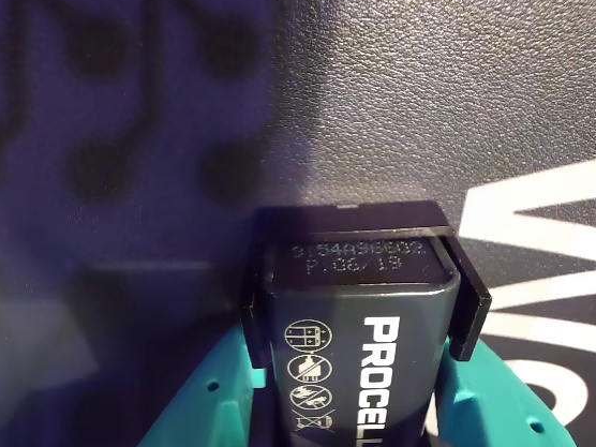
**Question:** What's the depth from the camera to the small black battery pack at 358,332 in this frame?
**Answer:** The small black battery pack at 358,332 sits about 3.5 inches away.

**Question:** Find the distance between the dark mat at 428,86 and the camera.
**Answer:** I'd estimate 3.8 inches.

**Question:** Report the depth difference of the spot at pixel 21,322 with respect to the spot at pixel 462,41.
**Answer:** That's about 1.1 inches.

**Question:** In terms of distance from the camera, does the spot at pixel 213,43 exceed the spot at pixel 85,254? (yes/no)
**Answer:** No.

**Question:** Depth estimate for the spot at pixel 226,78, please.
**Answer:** Around 3.7 inches.

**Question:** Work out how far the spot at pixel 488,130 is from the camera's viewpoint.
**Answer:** 4.0 inches or so.

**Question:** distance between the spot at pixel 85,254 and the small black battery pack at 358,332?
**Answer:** Just about 3.4 inches.

